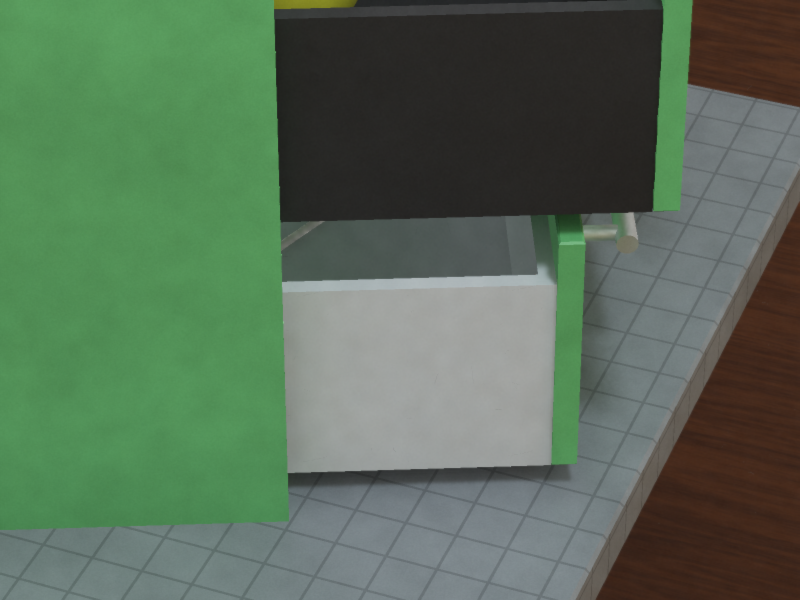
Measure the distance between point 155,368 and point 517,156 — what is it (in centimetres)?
19.1

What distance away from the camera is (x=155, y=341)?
1.477m

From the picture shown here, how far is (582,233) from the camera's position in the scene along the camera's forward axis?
1.484 m

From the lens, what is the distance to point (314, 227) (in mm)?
1705

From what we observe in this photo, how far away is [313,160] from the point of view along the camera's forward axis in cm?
144.7

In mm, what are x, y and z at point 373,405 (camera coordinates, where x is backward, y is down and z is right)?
(-1531, 49, -12)

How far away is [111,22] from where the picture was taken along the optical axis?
4.512 feet

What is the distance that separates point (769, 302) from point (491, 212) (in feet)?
2.966

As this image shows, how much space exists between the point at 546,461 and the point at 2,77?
336mm

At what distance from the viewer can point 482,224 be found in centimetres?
170.9

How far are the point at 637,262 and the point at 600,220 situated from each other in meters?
0.041

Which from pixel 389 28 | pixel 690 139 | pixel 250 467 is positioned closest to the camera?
pixel 389 28

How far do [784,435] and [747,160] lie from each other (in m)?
0.656

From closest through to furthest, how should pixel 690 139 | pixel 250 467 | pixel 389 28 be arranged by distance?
1. pixel 389 28
2. pixel 250 467
3. pixel 690 139

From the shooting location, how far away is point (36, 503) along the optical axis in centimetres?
153.1

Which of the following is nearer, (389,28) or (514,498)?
(389,28)

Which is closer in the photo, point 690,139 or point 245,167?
point 245,167

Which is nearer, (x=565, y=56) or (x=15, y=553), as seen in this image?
(x=565, y=56)

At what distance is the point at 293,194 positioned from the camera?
1457mm

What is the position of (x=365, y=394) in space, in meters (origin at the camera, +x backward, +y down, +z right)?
(-1.527, 0.044, -0.016)

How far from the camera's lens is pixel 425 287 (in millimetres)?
1492

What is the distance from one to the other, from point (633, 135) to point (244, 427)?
22.6 centimetres

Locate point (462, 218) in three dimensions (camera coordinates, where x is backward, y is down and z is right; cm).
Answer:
(-171.3, -4.2, 3.3)
